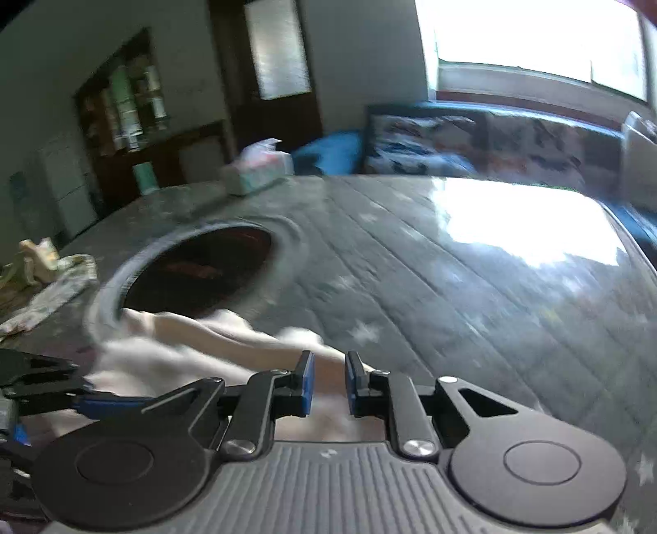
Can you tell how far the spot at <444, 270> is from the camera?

It's roughly 28.5 cm from the lens.

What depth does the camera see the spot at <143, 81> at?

It's roughly 235.4 cm from the lens.

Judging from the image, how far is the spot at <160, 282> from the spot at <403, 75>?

They're about 190.3 cm apart.

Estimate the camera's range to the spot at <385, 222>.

It's about 38.3 cm away.

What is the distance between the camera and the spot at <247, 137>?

The spot at <247, 137> sits about 240.6 cm away.

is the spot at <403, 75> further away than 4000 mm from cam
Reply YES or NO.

NO

